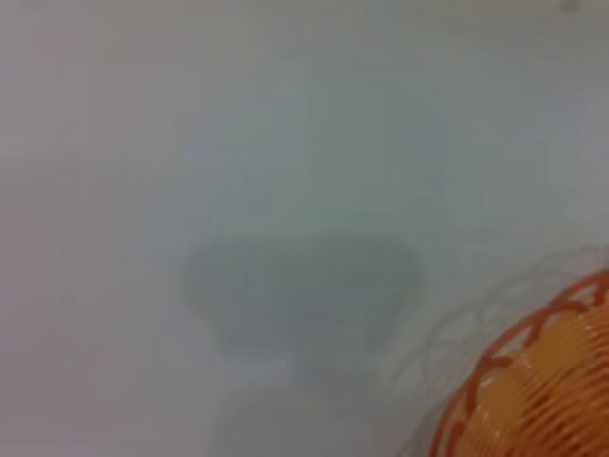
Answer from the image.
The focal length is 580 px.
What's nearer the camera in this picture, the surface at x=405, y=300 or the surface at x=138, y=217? the surface at x=405, y=300
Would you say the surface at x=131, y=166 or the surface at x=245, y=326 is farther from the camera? the surface at x=131, y=166
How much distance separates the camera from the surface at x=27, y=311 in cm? 29.2 centimeters
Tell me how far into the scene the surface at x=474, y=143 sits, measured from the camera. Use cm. 29.8 centimeters
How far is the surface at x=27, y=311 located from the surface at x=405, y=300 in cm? 18.7 centimeters
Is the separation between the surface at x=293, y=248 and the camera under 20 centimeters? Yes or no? no
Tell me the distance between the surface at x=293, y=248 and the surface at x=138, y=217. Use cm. 8.7 centimeters
